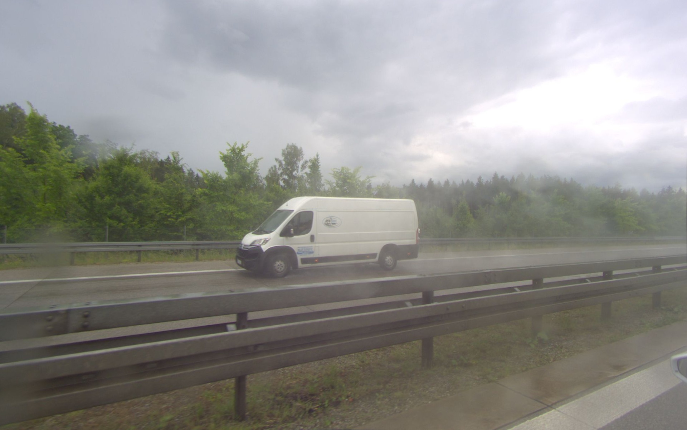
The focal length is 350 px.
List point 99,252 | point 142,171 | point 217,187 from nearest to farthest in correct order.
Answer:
point 99,252 → point 142,171 → point 217,187

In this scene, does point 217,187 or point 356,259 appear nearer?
point 356,259

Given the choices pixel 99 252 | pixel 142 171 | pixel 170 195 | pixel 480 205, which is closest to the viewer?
pixel 99 252

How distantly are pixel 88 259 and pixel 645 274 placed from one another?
1605 centimetres

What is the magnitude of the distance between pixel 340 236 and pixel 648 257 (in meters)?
7.56

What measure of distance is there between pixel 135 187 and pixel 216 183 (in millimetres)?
3551

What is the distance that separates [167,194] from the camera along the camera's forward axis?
1702 cm

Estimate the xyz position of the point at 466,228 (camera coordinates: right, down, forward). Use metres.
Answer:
(9.19, 0.77, 26.87)

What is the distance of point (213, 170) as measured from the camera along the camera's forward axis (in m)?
17.4

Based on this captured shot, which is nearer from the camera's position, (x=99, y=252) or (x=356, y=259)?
(x=356, y=259)

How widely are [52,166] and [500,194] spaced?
1147 inches

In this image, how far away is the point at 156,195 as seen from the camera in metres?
17.1

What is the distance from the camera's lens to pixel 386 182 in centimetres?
2329

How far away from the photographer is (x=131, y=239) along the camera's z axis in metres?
12.9

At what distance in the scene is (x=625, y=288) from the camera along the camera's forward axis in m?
5.36

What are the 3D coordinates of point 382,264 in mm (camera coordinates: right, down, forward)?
(1260, 1563, 12203)

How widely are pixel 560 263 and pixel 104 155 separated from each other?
56.5 feet

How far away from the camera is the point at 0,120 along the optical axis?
208 feet

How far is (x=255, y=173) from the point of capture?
18678 mm

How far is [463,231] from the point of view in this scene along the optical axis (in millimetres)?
27143

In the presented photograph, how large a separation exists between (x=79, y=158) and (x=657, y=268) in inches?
783

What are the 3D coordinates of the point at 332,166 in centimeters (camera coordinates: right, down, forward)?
(-86, -297, 2152)

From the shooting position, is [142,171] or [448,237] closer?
[448,237]
